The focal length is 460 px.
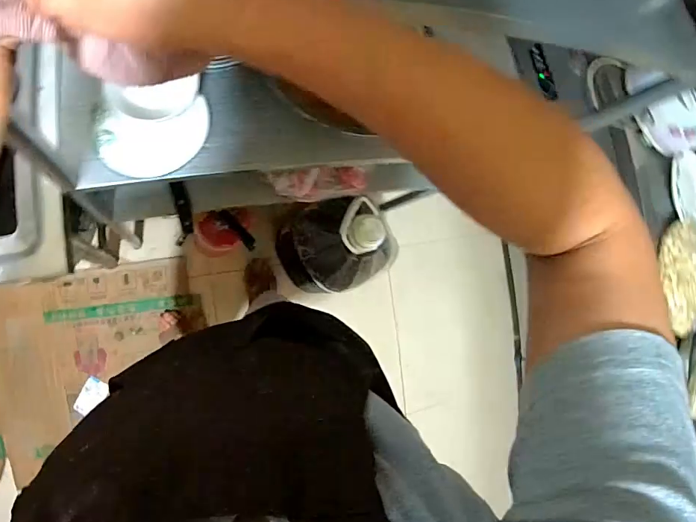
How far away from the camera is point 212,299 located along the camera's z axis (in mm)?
1347

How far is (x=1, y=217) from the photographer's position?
1.728ft

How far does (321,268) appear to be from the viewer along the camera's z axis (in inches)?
45.05

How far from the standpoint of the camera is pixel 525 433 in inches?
7.51

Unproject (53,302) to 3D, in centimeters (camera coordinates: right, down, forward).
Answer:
(-87.3, 14.0, 116.6)

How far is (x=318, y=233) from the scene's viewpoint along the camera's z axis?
110.8 centimetres

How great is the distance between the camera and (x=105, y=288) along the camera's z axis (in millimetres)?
1215

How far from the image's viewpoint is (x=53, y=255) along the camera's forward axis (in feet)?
1.79

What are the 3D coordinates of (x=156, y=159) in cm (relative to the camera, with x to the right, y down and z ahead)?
(-24.3, -13.0, 54.1)

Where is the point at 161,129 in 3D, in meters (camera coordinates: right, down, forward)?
(-0.239, -0.172, 0.543)

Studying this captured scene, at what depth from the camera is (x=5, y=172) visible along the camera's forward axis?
53.3 cm

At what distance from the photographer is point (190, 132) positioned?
55.2cm
